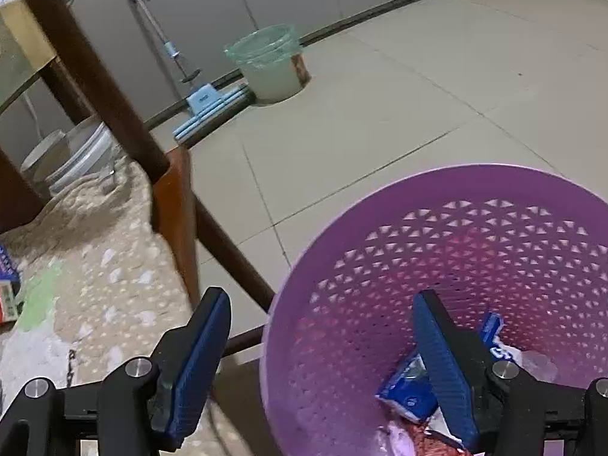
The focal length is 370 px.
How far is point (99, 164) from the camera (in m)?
0.82
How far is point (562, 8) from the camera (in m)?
1.20
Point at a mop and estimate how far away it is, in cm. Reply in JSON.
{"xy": [206, 109], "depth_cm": 125.8}
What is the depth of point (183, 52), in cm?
138.0
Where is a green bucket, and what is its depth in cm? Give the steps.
Pixel: (269, 61)
Endpoints: (245, 79), (302, 48)
Span in the image = sqrt((302 - 245)^2 + (79 - 48)^2) = 65 px
Real span ≈ 22.3 cm
Depth = focal length * real span / span in the image = 370 * 22.3 / 65 = 126.9 cm
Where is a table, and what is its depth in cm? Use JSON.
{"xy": [121, 285], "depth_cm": 22.3}
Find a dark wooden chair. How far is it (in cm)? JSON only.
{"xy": [44, 24], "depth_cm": 21.3}
